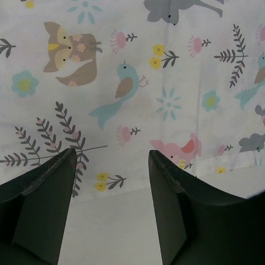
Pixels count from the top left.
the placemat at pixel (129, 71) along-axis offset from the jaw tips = 5.2 inches
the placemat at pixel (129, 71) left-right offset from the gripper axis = right by 0.6 inches
